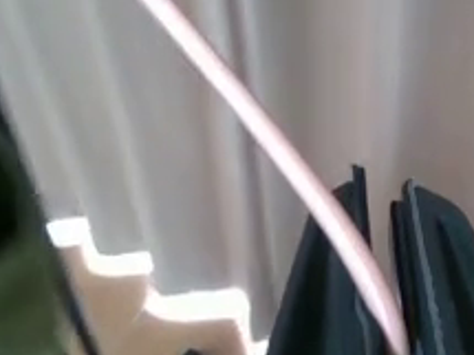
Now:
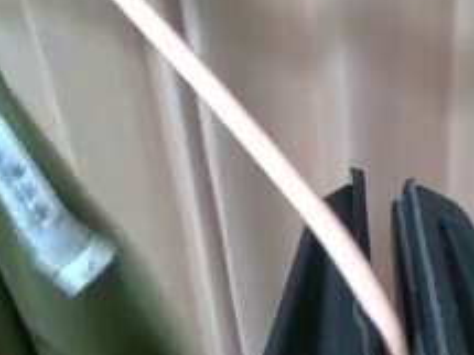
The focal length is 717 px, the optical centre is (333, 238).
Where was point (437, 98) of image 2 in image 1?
out of view
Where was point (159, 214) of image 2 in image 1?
[185, 71]
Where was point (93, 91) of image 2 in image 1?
out of view
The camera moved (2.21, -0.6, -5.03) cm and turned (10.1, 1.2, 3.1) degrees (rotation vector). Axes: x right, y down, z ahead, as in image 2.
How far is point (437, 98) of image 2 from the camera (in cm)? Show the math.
Same point in image 1: out of view, so can't triangulate
Estimated depth ~ 65.1 cm
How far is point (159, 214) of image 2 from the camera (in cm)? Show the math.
Same point in image 1: (185, 71)
Lens distortion: small
Corrected for the turn = (185, 71) rotated by (-10.1, -1.2, -3.1) degrees = (168, 208)
Disparity in x = 168 - 159 = 9 px, too small to triangulate
Estimated depth ~ 88.3 cm
